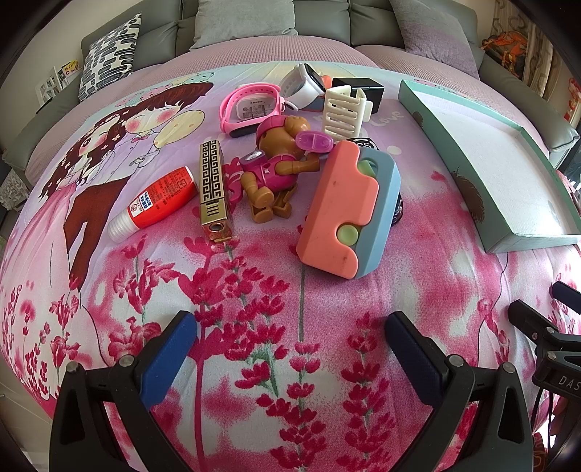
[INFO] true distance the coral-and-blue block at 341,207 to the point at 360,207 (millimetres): 9
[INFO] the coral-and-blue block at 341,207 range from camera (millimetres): 104
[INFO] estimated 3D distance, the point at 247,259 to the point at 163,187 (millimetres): 80
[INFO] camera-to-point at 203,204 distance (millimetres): 120
